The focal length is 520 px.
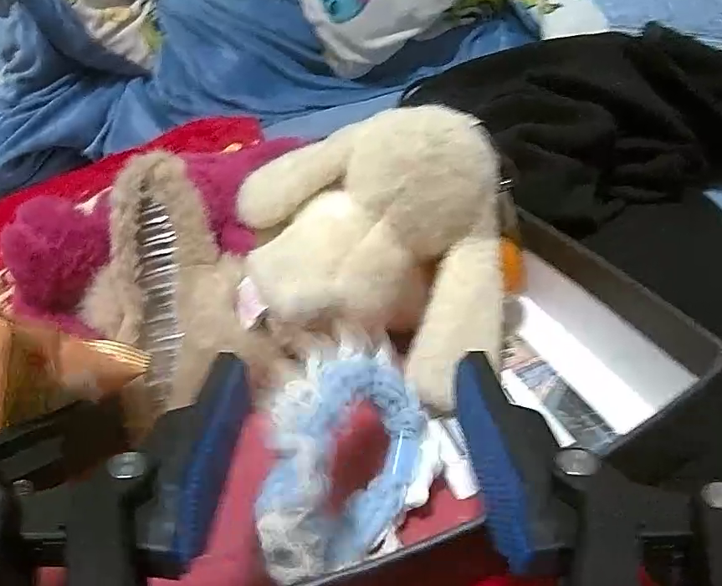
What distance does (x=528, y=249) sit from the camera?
0.204 m

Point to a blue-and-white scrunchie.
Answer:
(335,435)

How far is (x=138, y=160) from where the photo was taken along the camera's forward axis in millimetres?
186

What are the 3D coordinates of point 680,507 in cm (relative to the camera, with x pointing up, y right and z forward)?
(-3.9, 5.5, 7.1)

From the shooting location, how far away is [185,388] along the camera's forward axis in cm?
16.6

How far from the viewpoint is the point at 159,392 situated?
166 mm

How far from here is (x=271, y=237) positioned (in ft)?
0.632

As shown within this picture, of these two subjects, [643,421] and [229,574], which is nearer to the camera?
[643,421]

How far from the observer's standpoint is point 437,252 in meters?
0.172

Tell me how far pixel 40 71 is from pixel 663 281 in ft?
3.102

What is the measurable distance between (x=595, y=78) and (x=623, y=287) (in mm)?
186

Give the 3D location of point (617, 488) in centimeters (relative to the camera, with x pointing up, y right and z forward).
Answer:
(-3.3, 4.2, 7.3)

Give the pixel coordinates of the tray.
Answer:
(669, 326)

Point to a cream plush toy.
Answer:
[376, 234]

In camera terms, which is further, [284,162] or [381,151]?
[284,162]

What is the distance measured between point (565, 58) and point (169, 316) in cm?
29.6

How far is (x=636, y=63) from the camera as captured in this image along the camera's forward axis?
282 millimetres

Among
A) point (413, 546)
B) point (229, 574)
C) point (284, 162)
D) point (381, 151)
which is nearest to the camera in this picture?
point (413, 546)

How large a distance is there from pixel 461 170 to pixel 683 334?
0.287 feet

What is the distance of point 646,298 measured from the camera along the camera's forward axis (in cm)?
14.3
